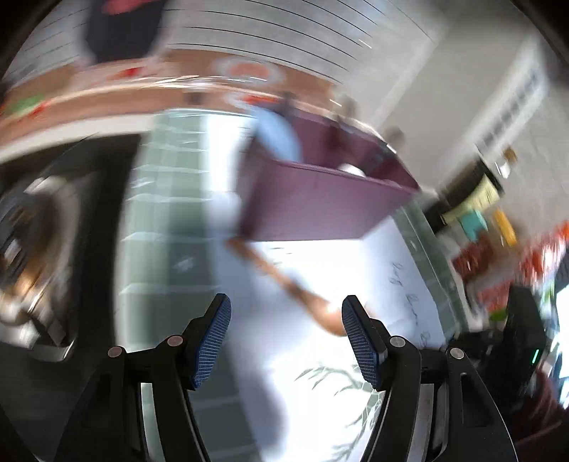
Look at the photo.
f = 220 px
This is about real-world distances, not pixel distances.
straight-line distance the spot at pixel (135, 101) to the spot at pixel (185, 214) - 25.5 centimetres
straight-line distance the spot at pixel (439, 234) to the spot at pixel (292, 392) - 40.6 centimetres
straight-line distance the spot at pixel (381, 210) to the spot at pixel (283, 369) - 19.1 centimetres
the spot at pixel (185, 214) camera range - 20.3 centimetres
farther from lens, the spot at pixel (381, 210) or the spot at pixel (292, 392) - the spot at pixel (381, 210)
